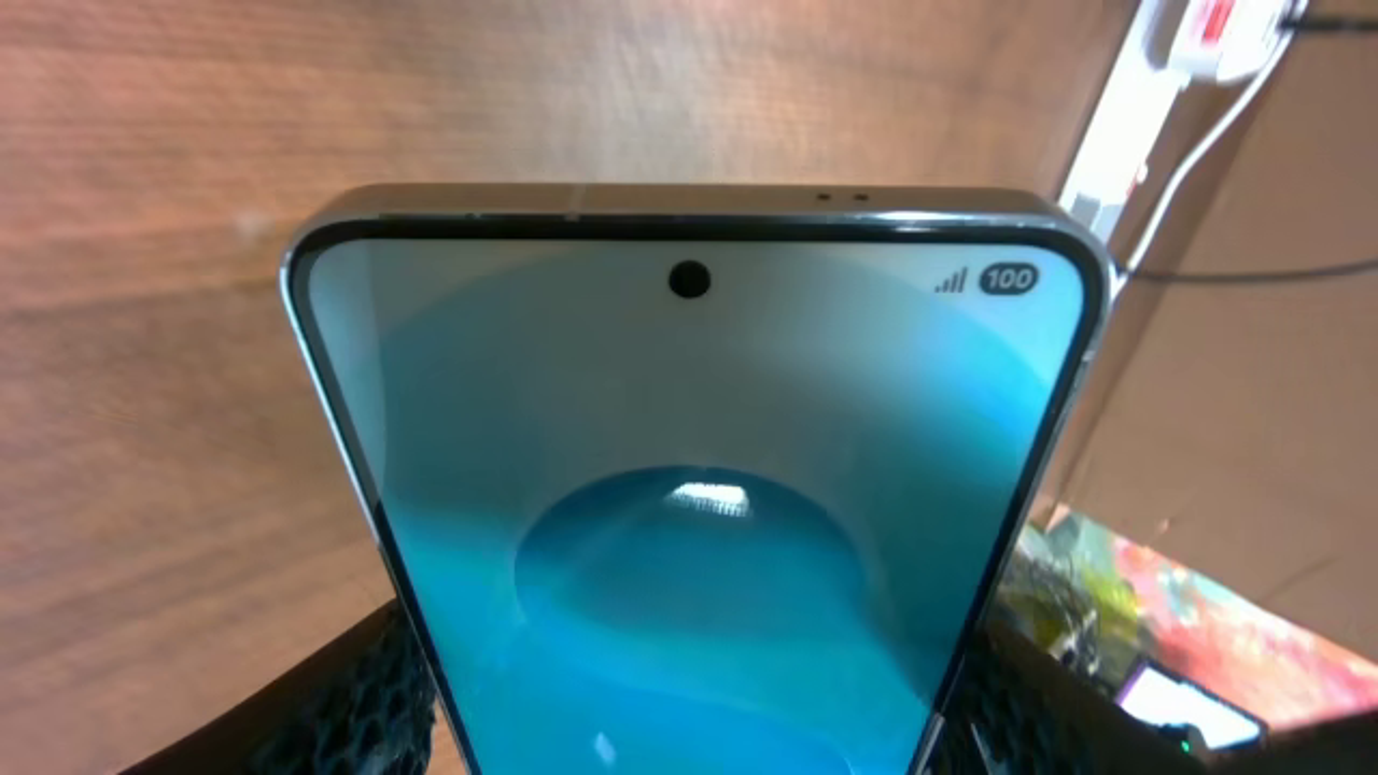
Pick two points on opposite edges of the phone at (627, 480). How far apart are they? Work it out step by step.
Real span ≈ 7.0 cm
Edge pixels: (354, 480), (1036, 480)
Apparent span = 1036 - 354 = 682 px
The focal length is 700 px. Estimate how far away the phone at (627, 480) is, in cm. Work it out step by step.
Depth = focal length * real span / apparent span = 700 * 7.0 / 682 = 7.2 cm
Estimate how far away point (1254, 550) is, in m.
0.724
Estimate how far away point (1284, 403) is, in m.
0.676
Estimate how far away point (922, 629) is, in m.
0.081
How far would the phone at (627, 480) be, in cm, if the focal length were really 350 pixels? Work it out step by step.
Depth = focal length * real span / apparent span = 350 * 7.0 / 682 = 3.6 cm
